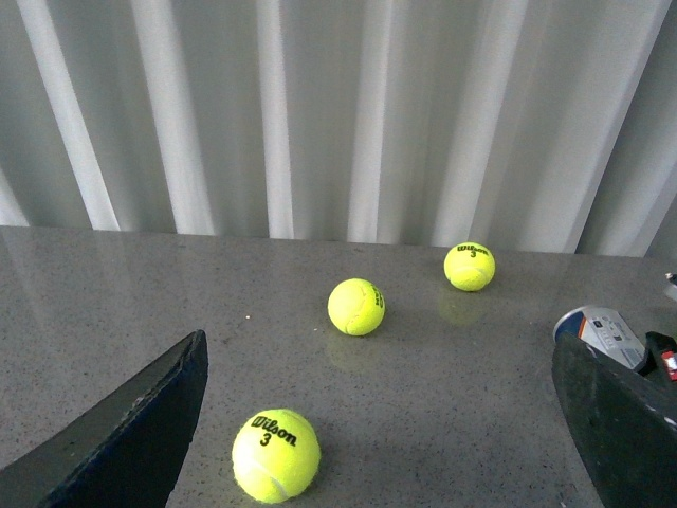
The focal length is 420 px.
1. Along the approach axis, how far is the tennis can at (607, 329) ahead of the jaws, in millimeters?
248
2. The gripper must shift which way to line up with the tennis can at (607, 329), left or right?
right
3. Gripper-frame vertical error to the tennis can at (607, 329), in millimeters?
199 down
